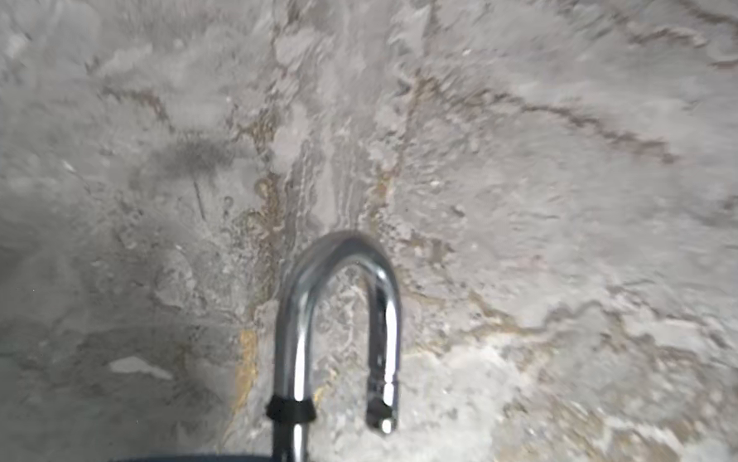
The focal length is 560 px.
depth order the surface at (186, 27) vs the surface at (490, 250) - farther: surface at (490, 250)
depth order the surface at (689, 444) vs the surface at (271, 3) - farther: surface at (689, 444)
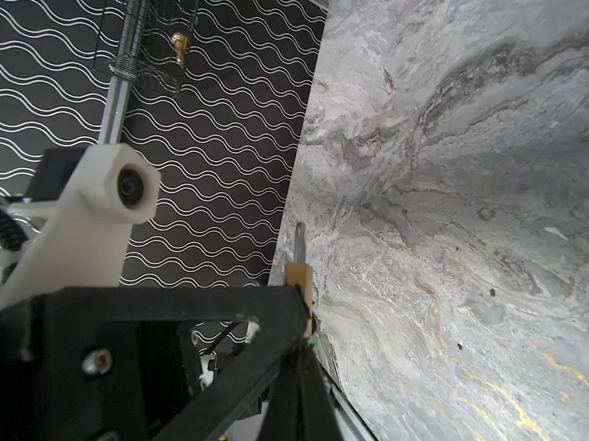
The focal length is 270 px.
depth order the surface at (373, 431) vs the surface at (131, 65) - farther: surface at (131, 65)
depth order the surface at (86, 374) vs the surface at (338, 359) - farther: surface at (338, 359)
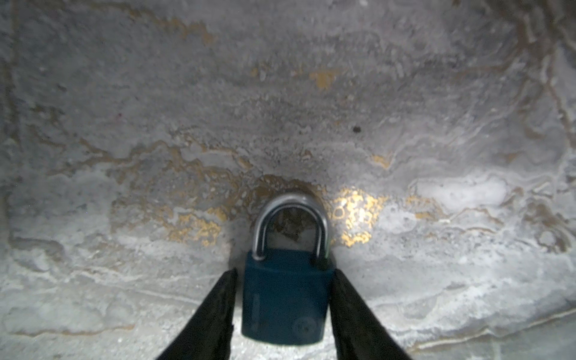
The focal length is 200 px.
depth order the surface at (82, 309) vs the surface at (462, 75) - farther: surface at (82, 309)
